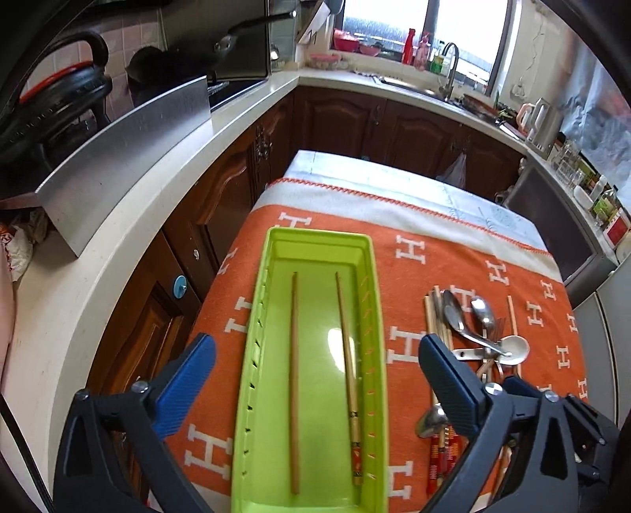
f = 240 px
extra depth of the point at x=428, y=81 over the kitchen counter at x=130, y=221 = 31.1 inches.
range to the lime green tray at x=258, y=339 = 8.6 inches.
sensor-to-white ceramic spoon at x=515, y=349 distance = 8.9 inches.
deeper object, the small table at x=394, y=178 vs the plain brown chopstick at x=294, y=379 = The small table.
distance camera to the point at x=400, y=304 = 11.0 inches.
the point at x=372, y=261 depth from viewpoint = 10.1 inches.
